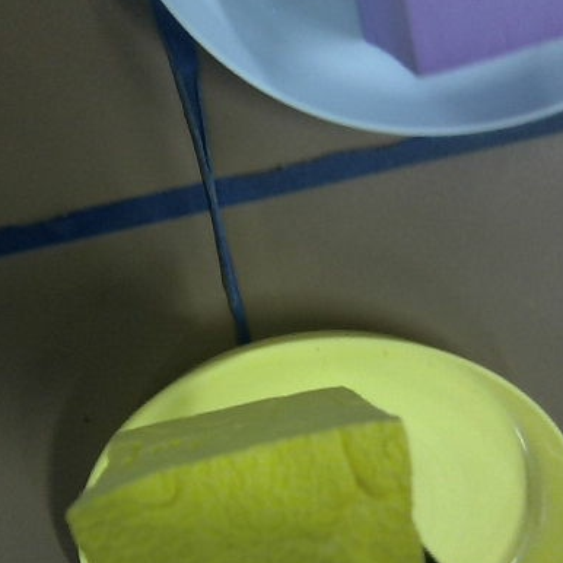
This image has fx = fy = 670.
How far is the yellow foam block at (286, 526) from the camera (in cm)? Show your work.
Real size ≈ 6.1 cm
Opposite edges: (78, 543), (410, 516)
Size in pixels = sqrt((410 - 78)^2 + (543 - 516)^2) = 333 px
Depth = focal length * real size / size in pixels = 670 * 6.1 / 333 = 12.3 cm
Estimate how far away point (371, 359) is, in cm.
24.5
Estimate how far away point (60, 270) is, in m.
0.24
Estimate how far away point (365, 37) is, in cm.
19.9
